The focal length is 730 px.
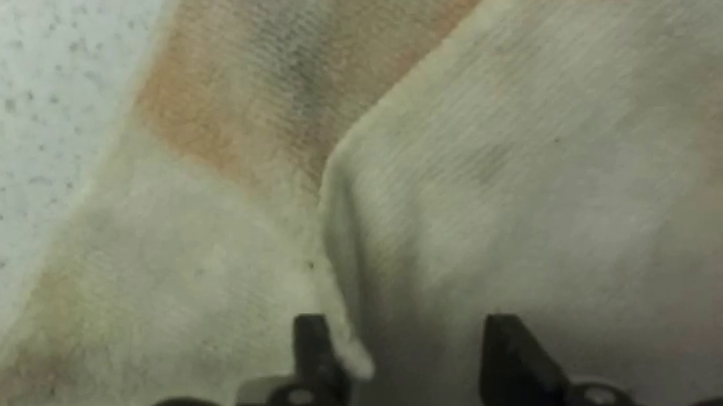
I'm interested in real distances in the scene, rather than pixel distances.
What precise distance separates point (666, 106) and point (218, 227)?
0.361 feet

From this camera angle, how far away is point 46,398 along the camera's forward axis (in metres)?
0.174

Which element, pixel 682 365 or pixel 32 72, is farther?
pixel 682 365

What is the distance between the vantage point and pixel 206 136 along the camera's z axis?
0.175 metres

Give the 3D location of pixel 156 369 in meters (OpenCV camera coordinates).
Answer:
(-0.051, 0.042, 0.177)

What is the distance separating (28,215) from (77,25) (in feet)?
0.156

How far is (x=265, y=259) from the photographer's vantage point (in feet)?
0.584

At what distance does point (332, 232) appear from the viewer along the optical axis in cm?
17.6

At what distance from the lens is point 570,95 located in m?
0.182

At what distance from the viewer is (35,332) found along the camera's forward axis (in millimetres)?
173

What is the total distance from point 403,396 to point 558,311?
4.4 cm

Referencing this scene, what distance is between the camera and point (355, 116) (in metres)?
0.179

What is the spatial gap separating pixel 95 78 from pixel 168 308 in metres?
0.058

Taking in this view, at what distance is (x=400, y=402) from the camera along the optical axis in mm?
184

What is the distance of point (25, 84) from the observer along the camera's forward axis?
0.170 m

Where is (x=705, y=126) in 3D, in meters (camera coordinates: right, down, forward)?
(0.081, -0.018, 0.188)

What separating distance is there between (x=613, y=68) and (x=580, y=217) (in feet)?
0.116

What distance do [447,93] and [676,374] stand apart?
3.62 inches

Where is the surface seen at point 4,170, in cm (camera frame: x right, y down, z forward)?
(-8.7, -0.8, 17.1)
